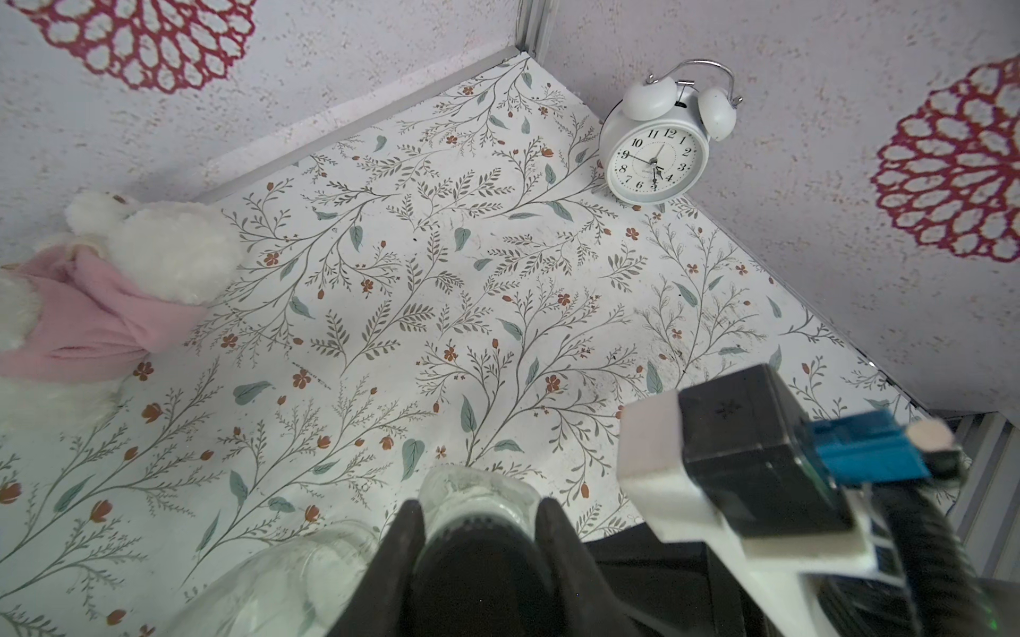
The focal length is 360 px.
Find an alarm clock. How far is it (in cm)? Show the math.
Position in the image: (660, 127)
Opposite edges: (623, 98), (708, 158)
Size in pixels = √((708 - 623)² + (158 - 98)²) = 104 px
Actual size ≈ 10.5 cm
Depth = focal length · actual size / size in pixels = 360 · 10.5 / 104 = 36.3 cm
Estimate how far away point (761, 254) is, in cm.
47.9
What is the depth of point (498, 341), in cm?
35.8
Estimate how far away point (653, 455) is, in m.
0.10
